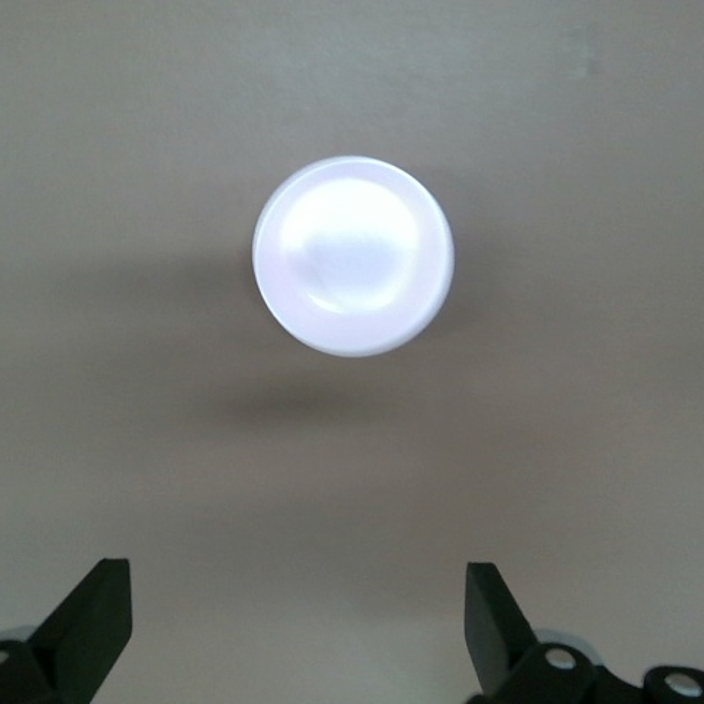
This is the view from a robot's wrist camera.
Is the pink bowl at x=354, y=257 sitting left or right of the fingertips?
right
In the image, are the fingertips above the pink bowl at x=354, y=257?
no
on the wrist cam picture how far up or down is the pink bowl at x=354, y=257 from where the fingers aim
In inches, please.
4.3 up
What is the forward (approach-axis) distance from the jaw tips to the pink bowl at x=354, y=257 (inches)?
9.0
